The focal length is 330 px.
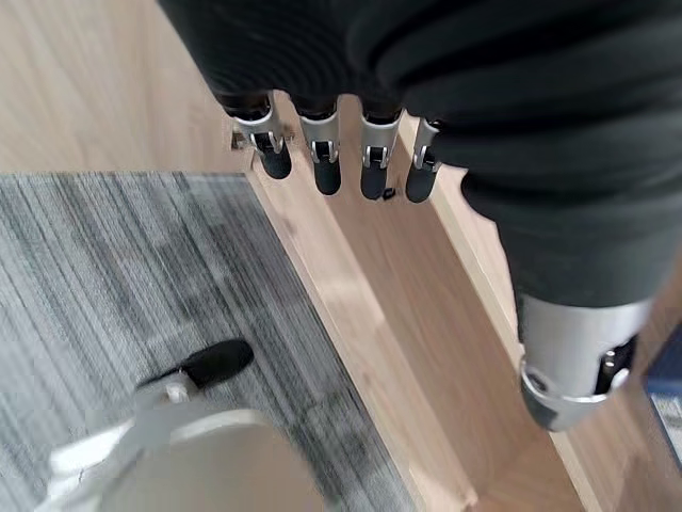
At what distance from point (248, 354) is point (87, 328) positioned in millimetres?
248

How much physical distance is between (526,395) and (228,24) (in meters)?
0.102

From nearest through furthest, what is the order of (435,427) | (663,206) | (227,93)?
(663,206) → (227,93) → (435,427)

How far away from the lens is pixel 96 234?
54.3 centimetres

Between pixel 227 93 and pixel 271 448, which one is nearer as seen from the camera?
pixel 227 93

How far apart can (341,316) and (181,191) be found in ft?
1.199

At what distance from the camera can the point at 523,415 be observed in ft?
2.379

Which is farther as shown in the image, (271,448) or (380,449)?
(380,449)

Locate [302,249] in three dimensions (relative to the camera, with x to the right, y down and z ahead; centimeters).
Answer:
(-8.5, -4.7, 60.9)

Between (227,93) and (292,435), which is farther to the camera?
(292,435)

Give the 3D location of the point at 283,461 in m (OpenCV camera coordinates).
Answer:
(-0.035, 0.100, 0.180)

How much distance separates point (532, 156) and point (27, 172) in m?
0.668

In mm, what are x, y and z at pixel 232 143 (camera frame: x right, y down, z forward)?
(-180, -204, 520)

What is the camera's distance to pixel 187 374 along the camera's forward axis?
0.541 m

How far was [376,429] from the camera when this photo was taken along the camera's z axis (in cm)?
67.4

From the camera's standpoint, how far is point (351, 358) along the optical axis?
2.046 feet

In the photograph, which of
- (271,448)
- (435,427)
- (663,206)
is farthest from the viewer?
(435,427)

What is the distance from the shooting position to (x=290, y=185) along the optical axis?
0.617 metres

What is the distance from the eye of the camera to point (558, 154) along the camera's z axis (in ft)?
0.157

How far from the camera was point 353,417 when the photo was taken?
2.174 ft

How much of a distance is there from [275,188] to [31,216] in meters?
0.375

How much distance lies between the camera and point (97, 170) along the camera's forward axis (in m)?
0.513

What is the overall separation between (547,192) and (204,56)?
0.228ft
